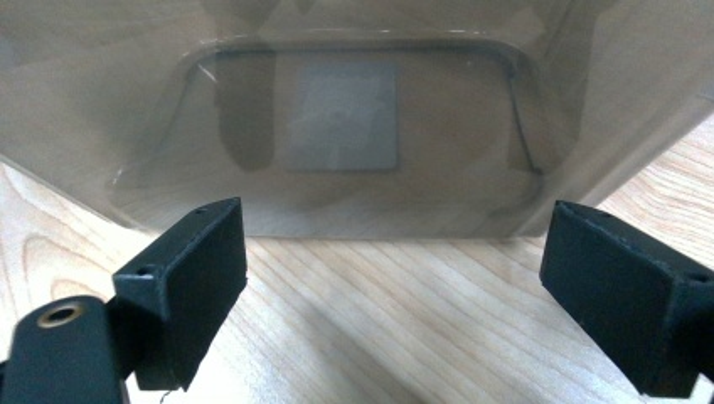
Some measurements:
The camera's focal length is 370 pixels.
What is the depth value of point (559,258) (mm)? Return JSON.
Answer: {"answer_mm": 83}
For this image, determine the depth of point (142,228). In mm, please. Return JSON.
Answer: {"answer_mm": 142}
Length of the straight line joining point (708,135) and point (280,340) (mm)? Return JSON.
Answer: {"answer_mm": 195}
What depth does the camera see point (708,135) at (mm)? Return JSON.
Answer: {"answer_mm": 156}
Let me check the distance from point (576,376) to point (314,359). In mm, please. Return JSON.
Answer: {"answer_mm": 81}
